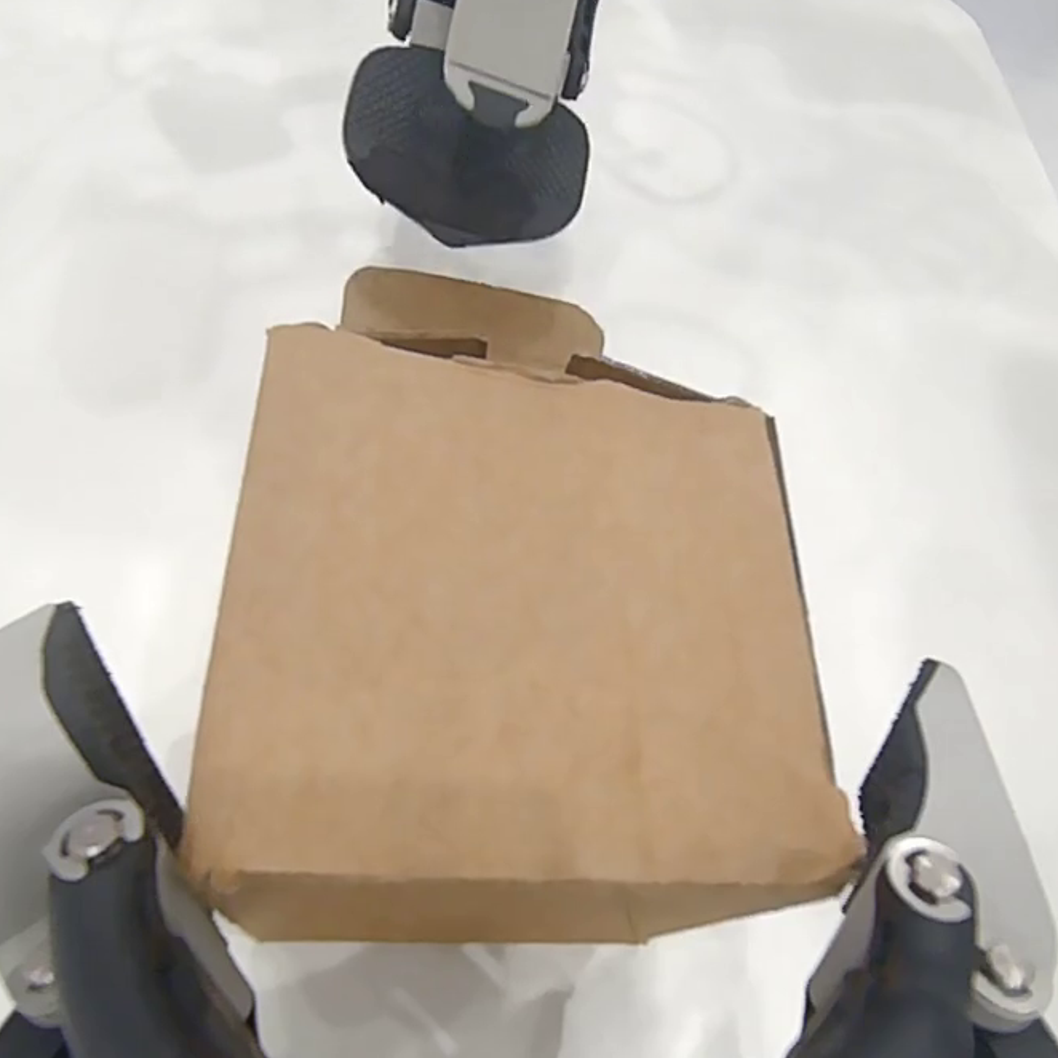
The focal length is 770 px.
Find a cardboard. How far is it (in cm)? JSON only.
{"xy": [510, 689], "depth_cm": 9.2}
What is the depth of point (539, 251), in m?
0.255
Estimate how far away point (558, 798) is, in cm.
8.8
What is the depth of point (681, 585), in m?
0.105
